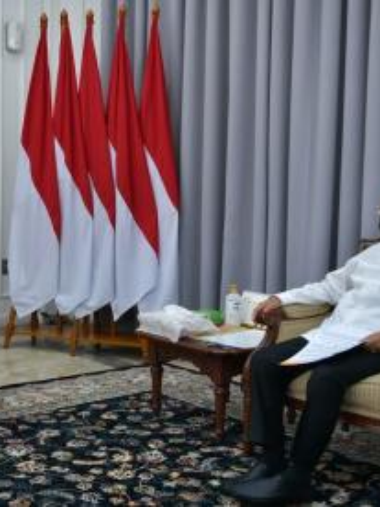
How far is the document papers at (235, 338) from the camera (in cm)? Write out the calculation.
Edge pixels: (198, 337), (263, 337)
Physical size ≈ 26.8 cm
Apparent size = 263 - 198 = 65 px
Focal length ≈ 760 px
Depth = focal length × physical size / apparent size = 760 × 26.8 / 65 = 313.4 cm
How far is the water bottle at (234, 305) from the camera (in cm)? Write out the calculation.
Edge pixels: (233, 283), (232, 326)
Physical size ≈ 19.6 cm
Apparent size = √((233 - 232)² + (326 - 283)²) = 43 px
Depth = focal length × physical size / apparent size = 760 × 19.6 / 43 = 346.4 cm
